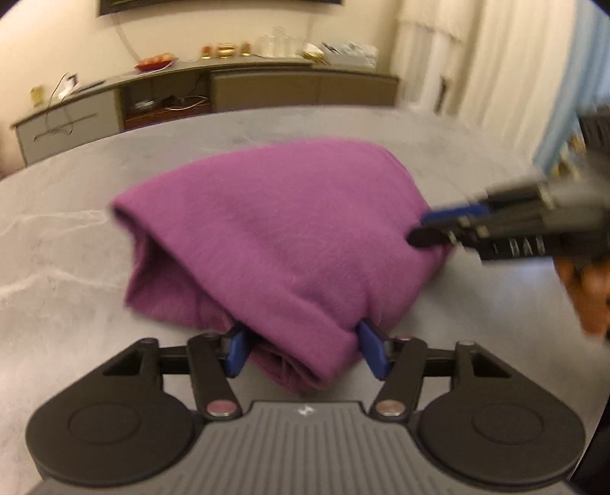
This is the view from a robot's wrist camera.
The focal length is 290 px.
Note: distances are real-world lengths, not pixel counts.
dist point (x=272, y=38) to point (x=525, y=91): 163.9 centimetres
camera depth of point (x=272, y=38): 130.7 centimetres
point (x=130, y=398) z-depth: 5.6 centimetres
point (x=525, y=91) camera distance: 119.0 centimetres
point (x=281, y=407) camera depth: 6.1 centimetres
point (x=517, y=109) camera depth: 130.2 centimetres
